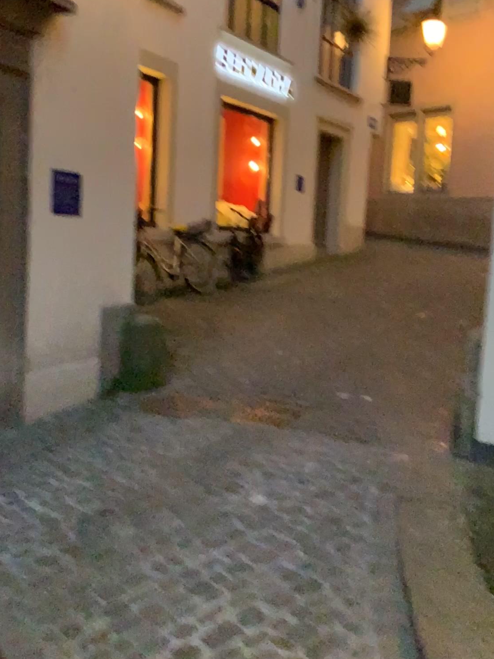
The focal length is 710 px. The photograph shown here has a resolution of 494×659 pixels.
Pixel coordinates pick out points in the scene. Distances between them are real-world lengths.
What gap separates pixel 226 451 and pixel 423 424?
4.96 ft

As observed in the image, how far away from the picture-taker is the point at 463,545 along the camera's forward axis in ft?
9.00

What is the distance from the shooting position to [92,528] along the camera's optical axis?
2987 mm

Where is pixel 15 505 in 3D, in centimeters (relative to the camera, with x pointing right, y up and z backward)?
(-102, -77, -321)

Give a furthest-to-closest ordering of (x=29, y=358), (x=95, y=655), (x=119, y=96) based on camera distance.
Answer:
(x=119, y=96)
(x=29, y=358)
(x=95, y=655)

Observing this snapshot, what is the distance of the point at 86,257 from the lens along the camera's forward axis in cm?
480

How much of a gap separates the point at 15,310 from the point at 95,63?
172 cm

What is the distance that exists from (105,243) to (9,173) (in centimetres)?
93

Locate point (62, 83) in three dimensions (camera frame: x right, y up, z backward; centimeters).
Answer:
(-117, 156, -446)

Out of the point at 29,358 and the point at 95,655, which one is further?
the point at 29,358

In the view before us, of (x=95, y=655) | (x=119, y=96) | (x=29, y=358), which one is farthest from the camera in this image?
(x=119, y=96)

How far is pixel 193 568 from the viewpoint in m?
2.67

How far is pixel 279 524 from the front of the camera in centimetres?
304

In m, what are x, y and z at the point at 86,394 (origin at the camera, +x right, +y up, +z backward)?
(-1.09, -0.44, -4.85)

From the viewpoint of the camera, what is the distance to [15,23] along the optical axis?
12.9 ft

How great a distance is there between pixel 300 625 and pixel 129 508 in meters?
1.11

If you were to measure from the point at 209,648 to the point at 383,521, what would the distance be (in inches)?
43.4

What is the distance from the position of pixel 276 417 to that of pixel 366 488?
1549 mm

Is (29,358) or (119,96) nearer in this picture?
(29,358)

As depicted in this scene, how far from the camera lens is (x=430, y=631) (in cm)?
224

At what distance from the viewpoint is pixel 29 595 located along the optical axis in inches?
97.9

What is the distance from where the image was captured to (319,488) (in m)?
3.42
